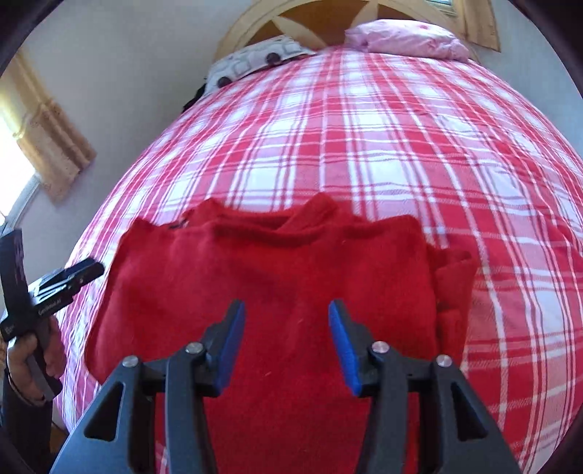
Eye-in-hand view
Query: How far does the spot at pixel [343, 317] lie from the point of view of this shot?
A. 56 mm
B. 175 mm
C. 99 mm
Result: C
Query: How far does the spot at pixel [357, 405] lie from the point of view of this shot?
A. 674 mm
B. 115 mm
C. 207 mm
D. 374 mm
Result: B
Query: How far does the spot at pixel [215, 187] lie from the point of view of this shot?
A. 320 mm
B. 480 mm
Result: A
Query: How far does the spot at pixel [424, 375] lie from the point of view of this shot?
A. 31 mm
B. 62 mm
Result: B
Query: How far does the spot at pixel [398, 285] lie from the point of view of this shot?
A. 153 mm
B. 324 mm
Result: A
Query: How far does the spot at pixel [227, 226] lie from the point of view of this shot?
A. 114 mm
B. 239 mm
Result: B
